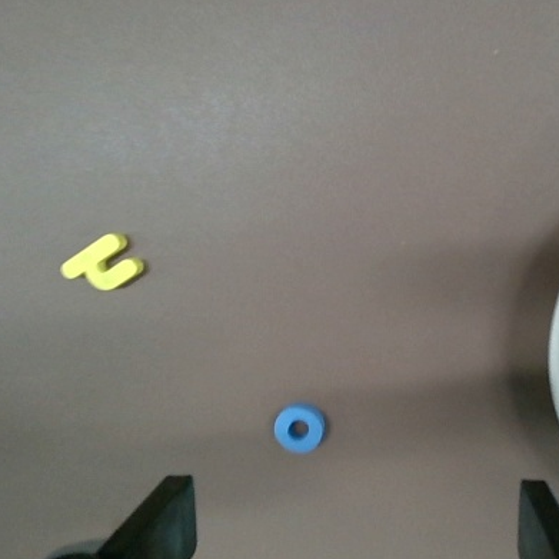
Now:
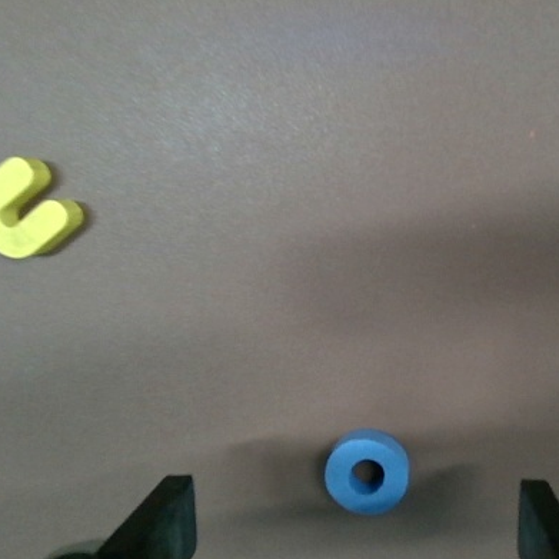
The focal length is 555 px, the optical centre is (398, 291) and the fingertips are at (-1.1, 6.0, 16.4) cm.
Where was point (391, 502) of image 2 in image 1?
[312, 446]
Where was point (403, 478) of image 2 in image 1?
[319, 432]
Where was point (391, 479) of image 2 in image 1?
[312, 433]
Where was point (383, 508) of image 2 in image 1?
[307, 449]
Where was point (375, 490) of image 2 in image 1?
[302, 438]
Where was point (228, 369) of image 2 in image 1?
[222, 364]
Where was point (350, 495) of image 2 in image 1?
[288, 440]
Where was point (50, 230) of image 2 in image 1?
[126, 276]
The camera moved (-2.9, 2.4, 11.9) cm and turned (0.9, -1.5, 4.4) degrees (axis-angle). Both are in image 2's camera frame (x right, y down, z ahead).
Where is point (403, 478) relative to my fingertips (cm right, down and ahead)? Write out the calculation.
In image 1: (319, 432)
Lens distortion: small
Corrected for the turn = (319, 432) rotated by (-0.9, 1.5, -4.4) degrees = (345, 446)
Disparity in x = 345 − 403 = -58 px
Pixels from centre = 345 − 398 = -53 px
Depth = (focal length × move right − pixels from centre × move ahead) ÷ disparity = (555 × (-2.9) − (-53) × 11.9) ÷ (-58) = (-1609.5 − (-630.7)) ÷ (-58) = -978.8 ÷ (-58) = 16.9 cm
Right of the camera = (x − centre x) × depth ÷ focal length = (403 − 398) × 16.9 ÷ 555 = 0.2 cm
Down from the camera = (y − centre y) × depth ÷ focal length = (478 − 291) × 16.9 ÷ 555 = 5.7 cm
Offset = (right, down, depth) − fingertips = (0.2, 5.7, 16.9) − (-1.1, 6.0, 16.4) = (1.3, -0.3, 0.5) cm
Between the fingers? maybe
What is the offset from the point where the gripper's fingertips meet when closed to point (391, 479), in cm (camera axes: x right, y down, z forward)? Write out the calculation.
In image 1: (312, 433)
Lens distortion: small
Corrected for the turn = (312, 433) rotated by (-0.9, 1.5, -4.4) degrees = (338, 447)
Disparity in x = 338 − 391 = -53 px
Pixels from centre = 338 − 398 = -60 px
Depth = (focal length × move right − pixels from centre × move ahead) ÷ disparity = (555 × (-2.9) − (-60) × 11.9) ÷ (-53) = (-1609.5 − (-714)) ÷ (-53) = -895.5 ÷ (-53) = 16.9 cm
Right of the camera = (x − centre x) × depth ÷ focal length = (391 − 398) × 16.9 ÷ 555 = -0.2 cm
Down from the camera = (y − centre y) × depth ÷ focal length = (479 − 291) × 16.9 ÷ 555 = 5.7 cm
Offset = (right, down, depth) − fingertips = (-0.2, 5.7, 16.9) − (-1.1, 6.0, 16.4) = (0.9, -0.3, 0.5) cm
Between the fingers? maybe
